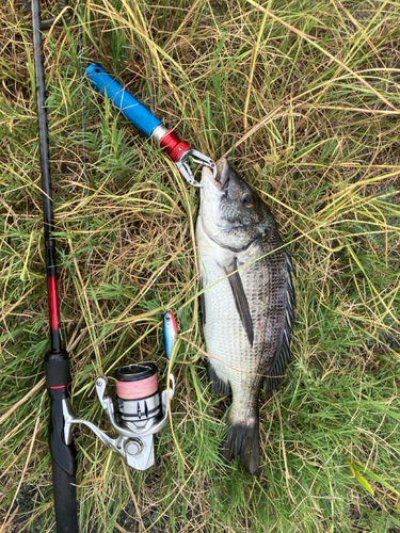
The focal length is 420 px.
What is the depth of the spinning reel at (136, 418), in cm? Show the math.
Edges: (62, 415), (168, 415)
Actual size ≈ 12.2 cm
Size in pixels = 168 − 62 = 106 px
Depth = focal length × actual size ÷ size in pixels = 420 × 12.2 ÷ 106 = 48.3 cm
